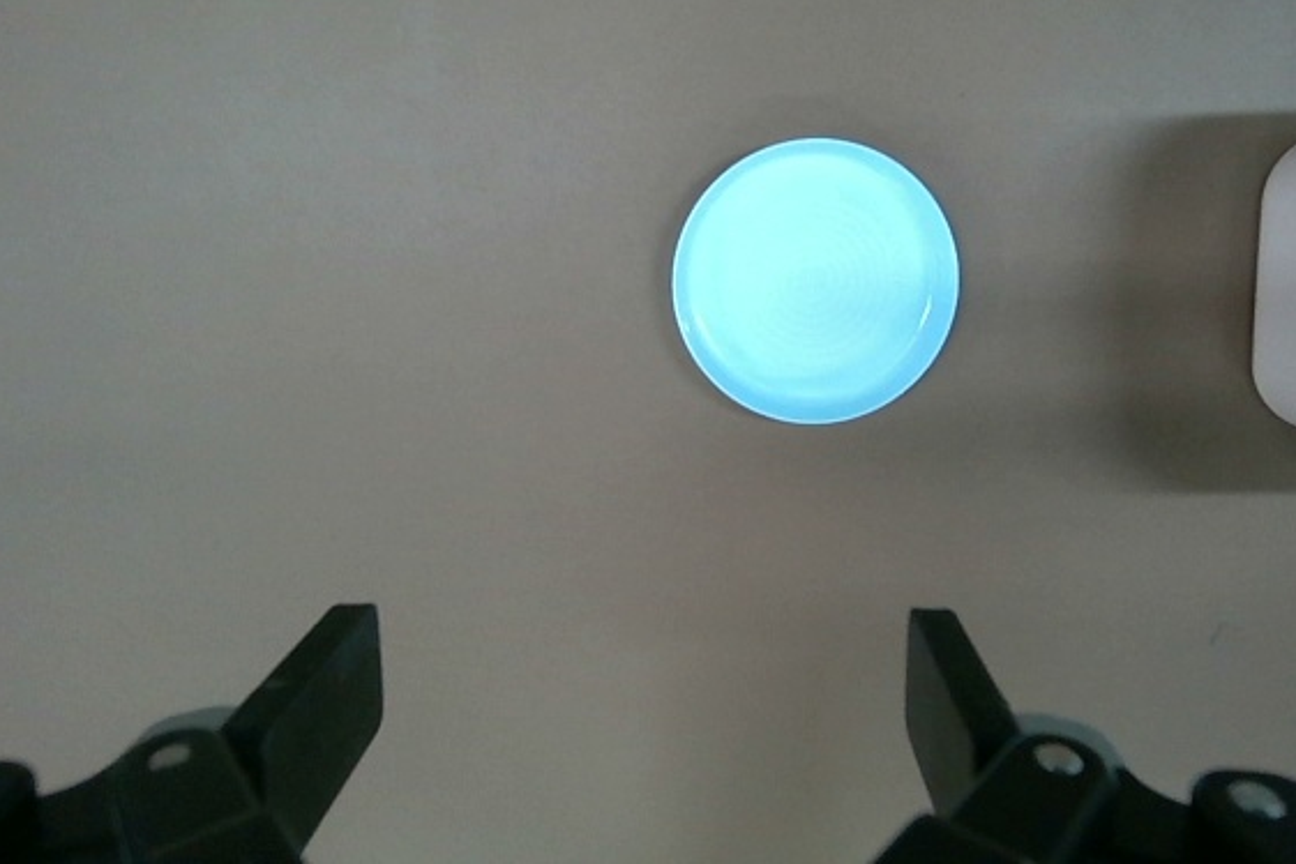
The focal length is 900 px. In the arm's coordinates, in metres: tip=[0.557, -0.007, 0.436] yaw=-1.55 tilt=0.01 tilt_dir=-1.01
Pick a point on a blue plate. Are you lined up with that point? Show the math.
Blue plate: at (817, 254)
Where the gripper would land: (680, 358)
Error right in the picture ≈ 0.092 m
Error up in the picture ≈ 0.068 m
Picture right, in the arm's axes = (cos(yaw), sin(yaw)) = (cos(-1.55), sin(-1.55)) = (0.021, -1.000)
Picture up, in the arm's axes = (-sin(yaw), cos(yaw)) = (1.000, 0.021)
Move = error right · picture right + error up · picture up = 0.092 · (0.021, -1.000) + 0.068 · (1.000, 0.021) = (0.070, -0.091) m
New position = tip + move = (0.557, -0.007) + (0.070, -0.091) = (0.627, -0.098) m
Distance to move = √(0.070² + (-0.091)²) = 0.115 m
Lined up (within 0.02 m)? 0.115 ≥ 0.02, so no
